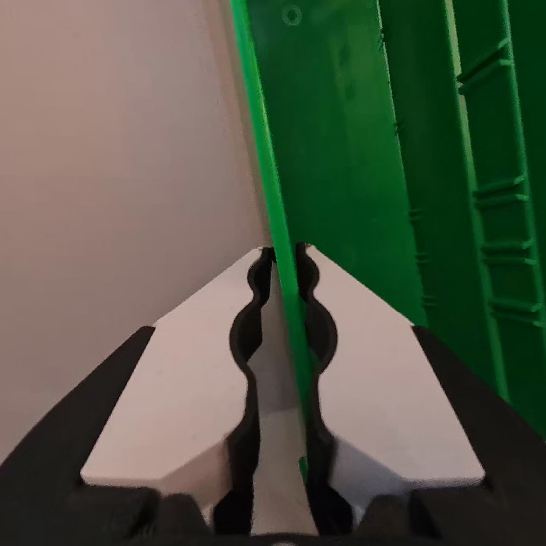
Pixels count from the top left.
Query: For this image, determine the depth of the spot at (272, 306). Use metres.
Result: 0.206
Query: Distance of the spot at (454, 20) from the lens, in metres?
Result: 0.159
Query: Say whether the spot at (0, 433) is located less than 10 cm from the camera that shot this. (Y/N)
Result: N.
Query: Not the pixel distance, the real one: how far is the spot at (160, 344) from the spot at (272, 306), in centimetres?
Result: 11.9
